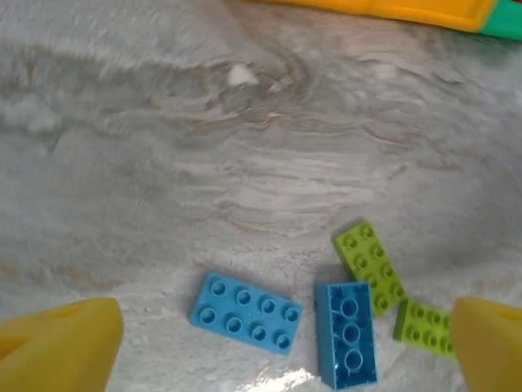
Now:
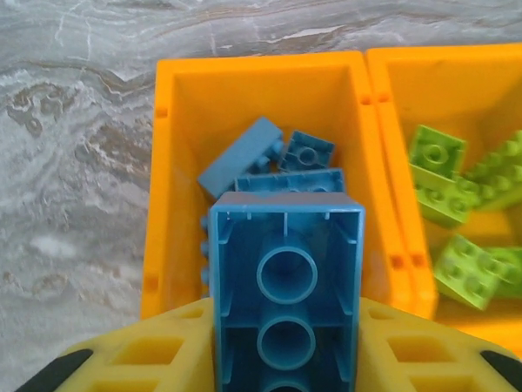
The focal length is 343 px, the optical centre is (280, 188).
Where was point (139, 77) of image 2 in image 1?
out of view
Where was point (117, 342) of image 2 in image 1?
on the gripper
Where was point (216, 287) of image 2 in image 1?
moved
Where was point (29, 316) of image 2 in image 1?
out of view
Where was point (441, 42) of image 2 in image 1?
out of view
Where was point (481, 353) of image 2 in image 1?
on the gripper
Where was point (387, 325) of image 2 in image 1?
on the gripper
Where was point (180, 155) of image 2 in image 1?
out of view
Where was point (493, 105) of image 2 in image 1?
out of view
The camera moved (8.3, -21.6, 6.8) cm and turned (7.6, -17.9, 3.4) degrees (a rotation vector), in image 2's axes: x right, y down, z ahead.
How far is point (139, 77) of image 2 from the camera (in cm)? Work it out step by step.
In image 1: out of view, so can't triangulate
Depth by eye ≈ 28.2 cm
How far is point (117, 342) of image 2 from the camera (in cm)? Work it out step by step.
In image 1: it moves with the camera, so can't triangulate
Depth by eye ≈ 6.6 cm
